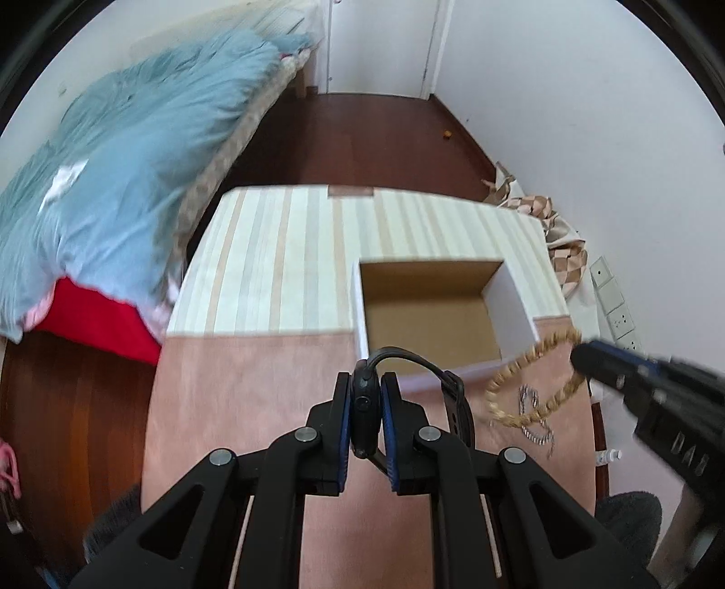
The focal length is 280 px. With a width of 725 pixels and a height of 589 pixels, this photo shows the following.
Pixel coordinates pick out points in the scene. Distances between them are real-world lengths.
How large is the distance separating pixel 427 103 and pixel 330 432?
2.556 metres

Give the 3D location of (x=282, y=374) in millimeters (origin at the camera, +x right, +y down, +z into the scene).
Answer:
(-85, 71, 278)

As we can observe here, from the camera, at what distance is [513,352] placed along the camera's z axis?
27.9 cm

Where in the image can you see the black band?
[455,398]

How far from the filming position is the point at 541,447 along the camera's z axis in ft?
0.826

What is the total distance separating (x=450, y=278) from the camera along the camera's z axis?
1.029 feet

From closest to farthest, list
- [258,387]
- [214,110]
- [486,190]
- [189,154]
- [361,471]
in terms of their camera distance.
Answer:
[361,471]
[258,387]
[189,154]
[214,110]
[486,190]

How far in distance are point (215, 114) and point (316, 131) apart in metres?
1.157

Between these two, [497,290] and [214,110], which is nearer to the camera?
[497,290]

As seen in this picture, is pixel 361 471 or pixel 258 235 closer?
pixel 361 471

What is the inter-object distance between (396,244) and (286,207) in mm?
180

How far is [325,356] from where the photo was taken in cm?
29.2

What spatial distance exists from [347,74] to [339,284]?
2263mm

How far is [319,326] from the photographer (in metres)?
0.309

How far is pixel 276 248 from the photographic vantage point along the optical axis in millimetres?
359

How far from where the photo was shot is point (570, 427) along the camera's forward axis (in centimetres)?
26.3

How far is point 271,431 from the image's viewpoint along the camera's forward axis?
9.75 inches

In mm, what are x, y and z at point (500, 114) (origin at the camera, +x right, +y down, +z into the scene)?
(705, -998, 1057)
